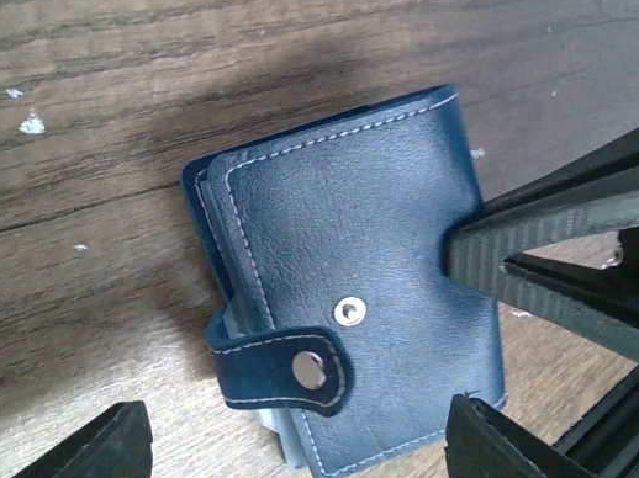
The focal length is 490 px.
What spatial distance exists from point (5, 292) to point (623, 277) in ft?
0.573

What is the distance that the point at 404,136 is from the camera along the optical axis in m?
0.130

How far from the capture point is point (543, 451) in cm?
6.9

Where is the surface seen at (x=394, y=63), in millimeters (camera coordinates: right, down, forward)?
(26, -61, 172)

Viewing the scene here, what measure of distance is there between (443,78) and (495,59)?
33 millimetres

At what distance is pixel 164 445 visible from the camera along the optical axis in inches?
5.18

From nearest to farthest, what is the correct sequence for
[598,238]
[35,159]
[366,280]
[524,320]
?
[35,159]
[366,280]
[524,320]
[598,238]

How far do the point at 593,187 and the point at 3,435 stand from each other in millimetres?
159

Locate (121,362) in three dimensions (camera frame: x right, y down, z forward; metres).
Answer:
(-0.052, 0.033, 0.124)

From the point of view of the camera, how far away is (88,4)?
4.53 inches

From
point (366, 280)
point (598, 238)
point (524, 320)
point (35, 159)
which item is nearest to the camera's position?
point (35, 159)

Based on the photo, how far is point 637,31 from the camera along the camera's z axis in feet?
0.879

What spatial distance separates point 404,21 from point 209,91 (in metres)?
0.081

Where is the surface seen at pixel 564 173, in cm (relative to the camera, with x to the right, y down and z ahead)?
(7.1, -1.9, 14.3)

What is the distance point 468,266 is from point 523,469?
0.080 m

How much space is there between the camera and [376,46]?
0.167 metres

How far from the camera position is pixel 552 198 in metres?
0.133

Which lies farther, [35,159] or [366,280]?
[366,280]

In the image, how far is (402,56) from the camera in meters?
0.174

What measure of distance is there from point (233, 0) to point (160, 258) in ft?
0.247

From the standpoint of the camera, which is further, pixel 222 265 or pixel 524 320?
pixel 524 320

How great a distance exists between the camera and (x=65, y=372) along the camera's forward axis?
11.6cm

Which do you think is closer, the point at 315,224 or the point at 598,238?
the point at 315,224
